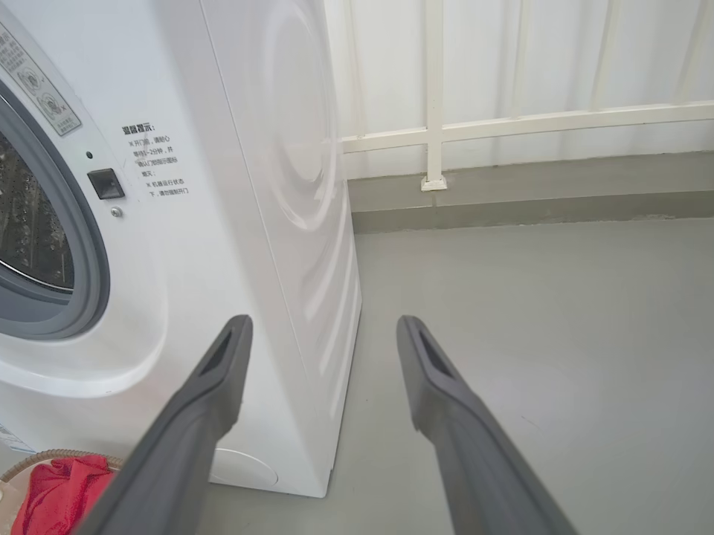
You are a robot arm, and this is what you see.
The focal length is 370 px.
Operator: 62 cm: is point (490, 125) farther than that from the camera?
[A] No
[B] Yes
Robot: [B]
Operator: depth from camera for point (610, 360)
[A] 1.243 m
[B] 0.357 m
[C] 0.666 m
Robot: [C]
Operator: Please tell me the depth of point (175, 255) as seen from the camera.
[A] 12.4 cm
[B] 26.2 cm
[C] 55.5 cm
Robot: [B]
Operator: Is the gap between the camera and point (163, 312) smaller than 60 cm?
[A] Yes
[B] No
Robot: [A]
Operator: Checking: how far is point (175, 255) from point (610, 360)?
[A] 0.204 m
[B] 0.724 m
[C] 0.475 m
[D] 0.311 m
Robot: [B]
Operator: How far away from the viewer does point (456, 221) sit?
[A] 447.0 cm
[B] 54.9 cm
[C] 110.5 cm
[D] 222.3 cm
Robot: [C]
